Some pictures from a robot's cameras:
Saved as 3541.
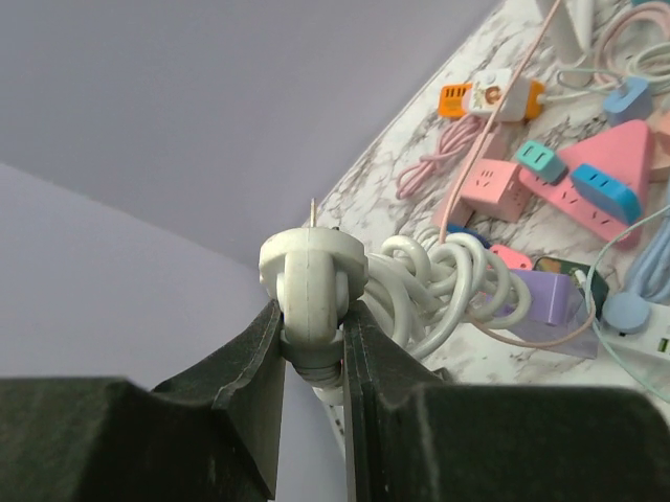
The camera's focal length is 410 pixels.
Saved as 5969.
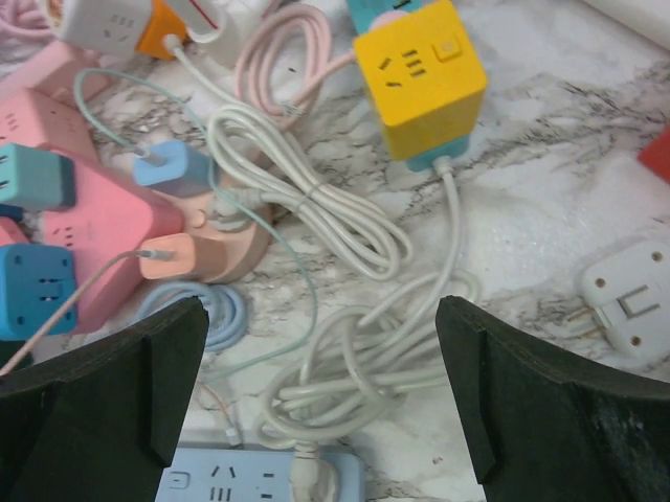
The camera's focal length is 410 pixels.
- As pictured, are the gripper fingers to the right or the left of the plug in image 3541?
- Left.
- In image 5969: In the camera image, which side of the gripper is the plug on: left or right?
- Left.
